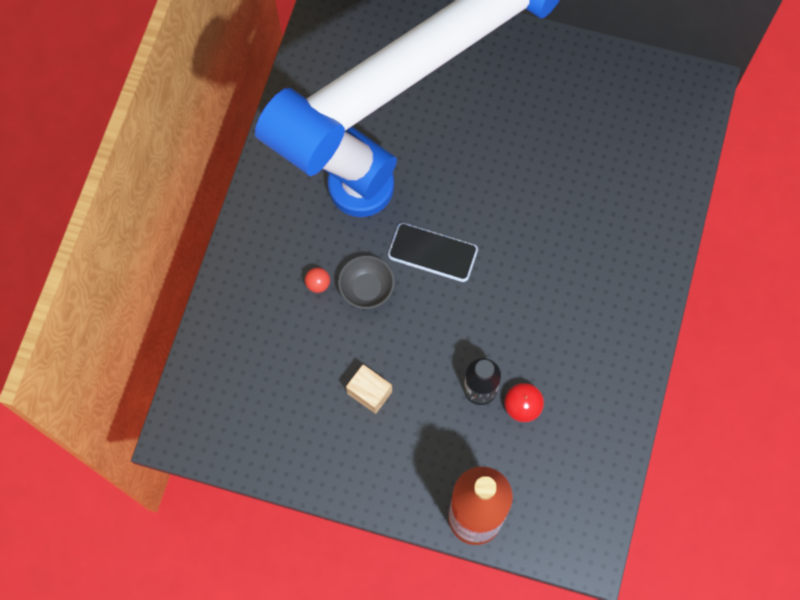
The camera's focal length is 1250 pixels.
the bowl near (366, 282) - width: 0.1 m
